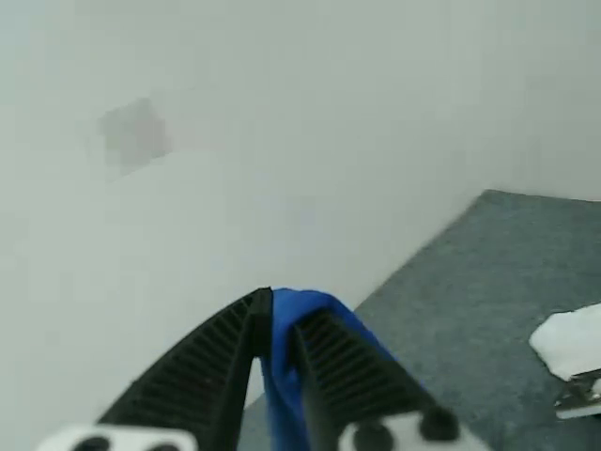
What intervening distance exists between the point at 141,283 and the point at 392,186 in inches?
15.93

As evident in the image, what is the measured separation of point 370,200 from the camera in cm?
66.4

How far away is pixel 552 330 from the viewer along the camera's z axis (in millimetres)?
472

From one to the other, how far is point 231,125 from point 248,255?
0.563ft

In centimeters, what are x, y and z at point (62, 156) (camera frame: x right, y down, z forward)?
(-24.6, -7.3, 44.3)

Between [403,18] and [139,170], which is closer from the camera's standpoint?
[139,170]

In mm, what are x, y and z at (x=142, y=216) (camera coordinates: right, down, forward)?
(-182, -12, 494)

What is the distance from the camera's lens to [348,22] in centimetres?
57.3

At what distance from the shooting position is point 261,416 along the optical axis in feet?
1.80

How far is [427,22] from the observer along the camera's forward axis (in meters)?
0.64

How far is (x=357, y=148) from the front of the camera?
0.63 meters

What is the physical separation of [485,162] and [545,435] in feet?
1.67

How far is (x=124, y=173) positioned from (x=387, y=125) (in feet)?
1.27

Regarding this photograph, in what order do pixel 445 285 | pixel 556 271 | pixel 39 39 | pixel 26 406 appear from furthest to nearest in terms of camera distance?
pixel 445 285 → pixel 556 271 → pixel 26 406 → pixel 39 39

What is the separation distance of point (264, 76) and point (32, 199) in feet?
0.98

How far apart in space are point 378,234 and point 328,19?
32.5cm

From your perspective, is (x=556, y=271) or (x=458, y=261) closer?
(x=556, y=271)

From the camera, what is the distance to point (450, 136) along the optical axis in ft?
2.38

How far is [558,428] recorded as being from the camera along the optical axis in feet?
1.29

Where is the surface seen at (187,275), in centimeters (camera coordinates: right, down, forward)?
(-14.1, 6.2, 53.5)

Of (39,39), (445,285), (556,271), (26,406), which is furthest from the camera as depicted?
(445,285)

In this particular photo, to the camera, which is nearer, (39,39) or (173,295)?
(39,39)

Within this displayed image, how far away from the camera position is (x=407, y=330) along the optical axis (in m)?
0.58
